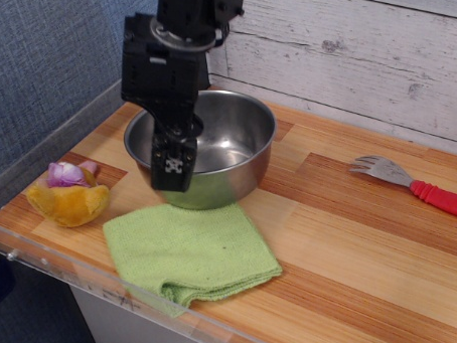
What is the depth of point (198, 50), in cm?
36.8
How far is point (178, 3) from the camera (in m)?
0.353
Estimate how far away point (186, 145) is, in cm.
39.3
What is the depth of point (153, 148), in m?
0.389
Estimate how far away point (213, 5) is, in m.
0.349
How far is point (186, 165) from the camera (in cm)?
40.3
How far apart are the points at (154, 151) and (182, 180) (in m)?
0.039
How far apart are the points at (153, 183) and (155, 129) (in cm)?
6.7
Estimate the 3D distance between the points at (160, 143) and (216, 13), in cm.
8.9
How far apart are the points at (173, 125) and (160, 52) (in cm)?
4.4
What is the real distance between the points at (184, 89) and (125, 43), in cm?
4.6
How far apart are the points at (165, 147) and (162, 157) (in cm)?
0.9
